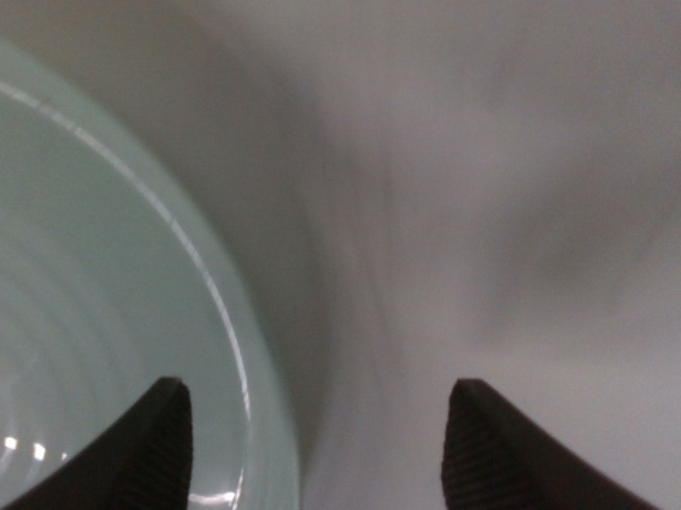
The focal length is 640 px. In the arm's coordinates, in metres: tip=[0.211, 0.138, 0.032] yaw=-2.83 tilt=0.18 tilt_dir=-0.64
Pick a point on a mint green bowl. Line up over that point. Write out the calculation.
Mint green bowl: pixel (36, 284)
Spot straight below the gripper: (321, 373)
Error right in the image ≈ -0.066 m
Error up in the image ≈ 0.020 m
Image right, in the arm's axes = (cos(yaw), sin(yaw)) = (cos(-2.83), sin(-2.83)) = (-0.952, -0.307)
Image up, in the arm's axes = (-sin(yaw), cos(yaw)) = (0.307, -0.952)
Move = error right × image right + error up × image up = -0.066 × (-0.952, -0.307) + 0.020 × (0.307, -0.952) = (0.069, 0.001) m
Goal = tip + move = (0.211, 0.138) + (0.069, 0.001) = (0.280, 0.139) m
Distance to move = √(0.069² + 0.001²) = 0.069 m
Lined up before moving (within 0.02 m)? 0.069 ≥ 0.02, so no
